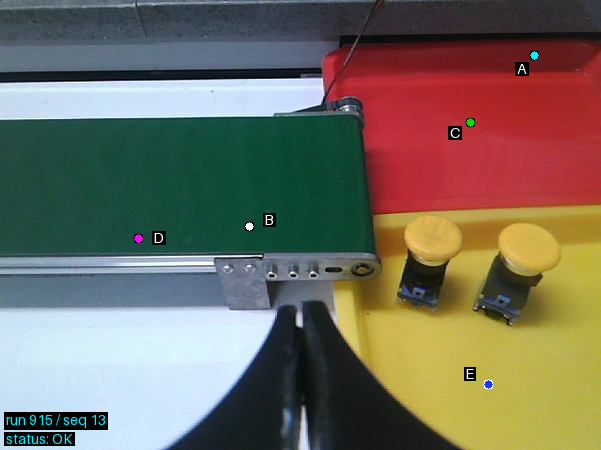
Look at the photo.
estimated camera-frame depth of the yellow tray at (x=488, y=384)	318 mm.
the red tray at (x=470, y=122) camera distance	499 mm.
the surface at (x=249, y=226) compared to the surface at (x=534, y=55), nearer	The surface at (x=249, y=226).
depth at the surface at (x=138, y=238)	326 mm.
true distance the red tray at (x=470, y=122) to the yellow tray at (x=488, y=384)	286 mm.
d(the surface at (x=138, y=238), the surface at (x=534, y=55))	478 mm.
